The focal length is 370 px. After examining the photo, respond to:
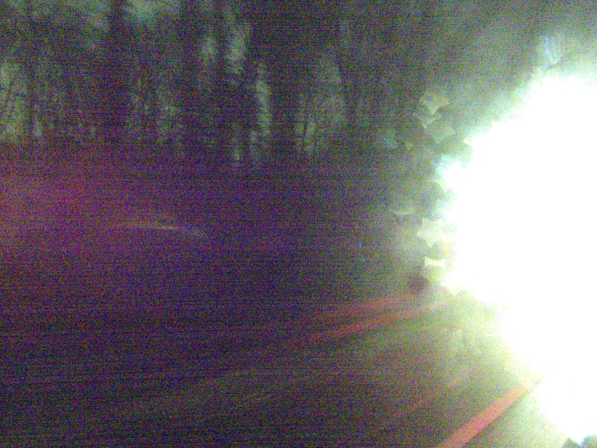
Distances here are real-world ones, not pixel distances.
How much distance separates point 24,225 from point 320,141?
8.12m

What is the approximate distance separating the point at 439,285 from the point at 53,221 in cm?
902

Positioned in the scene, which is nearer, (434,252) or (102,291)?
(102,291)

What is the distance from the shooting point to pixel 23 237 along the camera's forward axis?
4998 mm

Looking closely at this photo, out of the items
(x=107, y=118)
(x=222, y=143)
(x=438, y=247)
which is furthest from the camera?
(x=222, y=143)

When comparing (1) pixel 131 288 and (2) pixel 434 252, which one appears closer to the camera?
(1) pixel 131 288

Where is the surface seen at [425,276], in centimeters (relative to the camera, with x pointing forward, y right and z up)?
(942, 329, -129)

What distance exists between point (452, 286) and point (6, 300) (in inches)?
400

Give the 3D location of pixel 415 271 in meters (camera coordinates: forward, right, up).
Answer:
(9.83, 3.16, -1.23)

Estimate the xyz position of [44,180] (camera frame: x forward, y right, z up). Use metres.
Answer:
(5.00, -3.33, 0.55)

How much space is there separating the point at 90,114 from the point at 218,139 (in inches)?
504

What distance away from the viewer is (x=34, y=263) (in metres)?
5.08

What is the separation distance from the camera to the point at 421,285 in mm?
10282

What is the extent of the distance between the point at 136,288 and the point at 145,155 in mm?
3942

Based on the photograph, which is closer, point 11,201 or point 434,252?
point 11,201

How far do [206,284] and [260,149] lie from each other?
1624 centimetres

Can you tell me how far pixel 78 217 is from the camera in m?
4.90

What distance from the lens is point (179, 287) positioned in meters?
10.9

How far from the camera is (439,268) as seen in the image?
10256 mm

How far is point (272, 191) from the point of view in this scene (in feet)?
24.2

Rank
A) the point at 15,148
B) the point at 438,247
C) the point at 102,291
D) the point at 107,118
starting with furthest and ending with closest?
the point at 438,247, the point at 102,291, the point at 107,118, the point at 15,148

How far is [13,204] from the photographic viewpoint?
4.74m

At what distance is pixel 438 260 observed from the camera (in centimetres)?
1150
